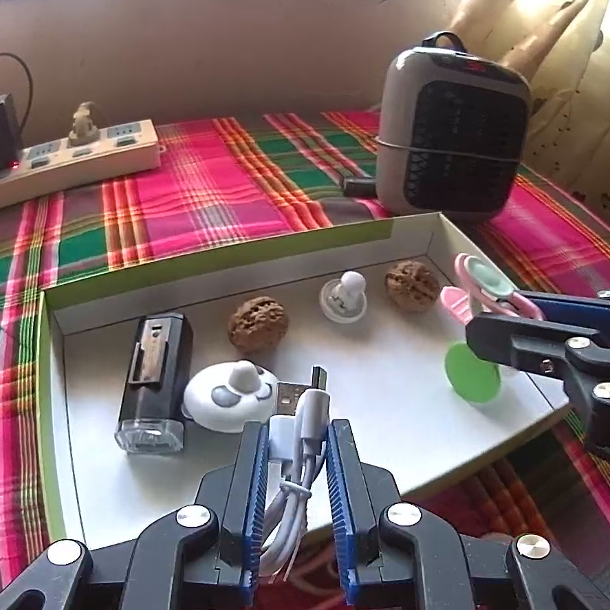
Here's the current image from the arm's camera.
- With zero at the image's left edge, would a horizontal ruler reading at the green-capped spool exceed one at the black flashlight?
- Yes
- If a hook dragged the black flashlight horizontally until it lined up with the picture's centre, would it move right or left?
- Right
